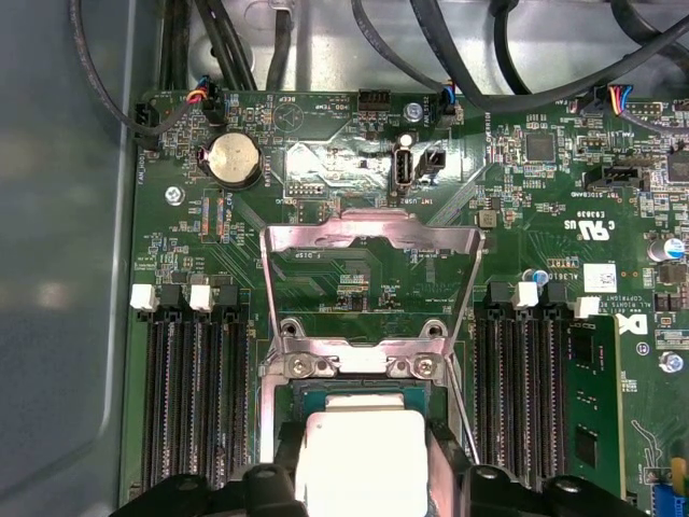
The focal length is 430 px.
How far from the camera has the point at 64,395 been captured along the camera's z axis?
0.130 meters

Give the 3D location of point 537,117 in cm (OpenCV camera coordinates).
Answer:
(8.0, -5.9, 17.4)

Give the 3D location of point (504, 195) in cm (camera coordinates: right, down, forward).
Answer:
(6.5, -2.7, 17.1)

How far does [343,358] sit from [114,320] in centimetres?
8.6

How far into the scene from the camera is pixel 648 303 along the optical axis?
0.549 feet

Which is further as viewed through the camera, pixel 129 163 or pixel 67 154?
pixel 129 163

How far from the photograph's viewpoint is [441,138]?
17.2 centimetres

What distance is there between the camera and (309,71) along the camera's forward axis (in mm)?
189

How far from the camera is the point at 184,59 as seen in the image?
0.625 ft

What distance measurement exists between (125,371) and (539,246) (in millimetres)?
168

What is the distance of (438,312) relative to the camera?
16.6cm

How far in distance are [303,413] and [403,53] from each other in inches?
6.22

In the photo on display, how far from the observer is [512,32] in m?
0.191

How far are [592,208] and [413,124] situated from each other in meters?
0.079

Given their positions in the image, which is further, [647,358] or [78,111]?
[647,358]

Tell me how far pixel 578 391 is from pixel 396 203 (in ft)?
0.313

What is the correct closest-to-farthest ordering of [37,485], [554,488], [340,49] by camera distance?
[554,488] → [37,485] → [340,49]

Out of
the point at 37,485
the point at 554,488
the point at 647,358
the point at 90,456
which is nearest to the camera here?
the point at 554,488

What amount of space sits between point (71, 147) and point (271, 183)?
0.068 meters

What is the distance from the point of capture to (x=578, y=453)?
0.489 feet

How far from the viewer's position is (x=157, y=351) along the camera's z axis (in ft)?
0.522

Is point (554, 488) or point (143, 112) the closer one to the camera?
point (554, 488)

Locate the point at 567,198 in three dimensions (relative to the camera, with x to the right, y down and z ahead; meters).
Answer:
(0.091, -0.026, 0.171)
